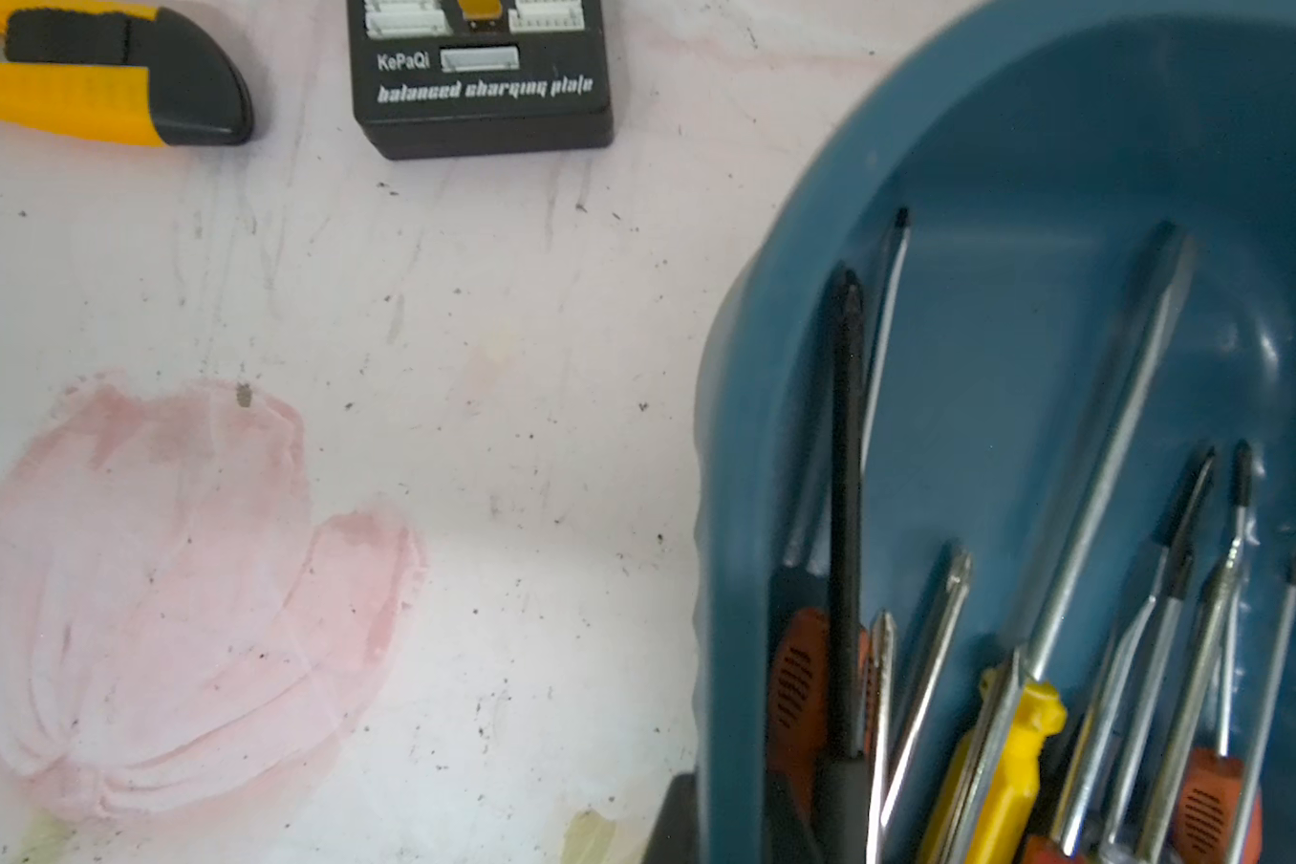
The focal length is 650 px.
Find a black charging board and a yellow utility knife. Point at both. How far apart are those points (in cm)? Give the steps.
Black charging board: pixel (463, 84), depth: about 17.7 cm
Yellow utility knife: pixel (86, 68), depth: about 16.9 cm
Offset in the image plane: about 9.6 cm
Depth offset = 17.7 - 16.9 = 0.8 cm
Total distance = sqrt(offset in the image plane^2 + depth offset^2) = sqrt(9.6^2 + 0.8^2) = 9.6 cm
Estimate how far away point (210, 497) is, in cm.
17.5
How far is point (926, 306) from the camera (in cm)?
14.0
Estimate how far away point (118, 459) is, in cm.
17.4
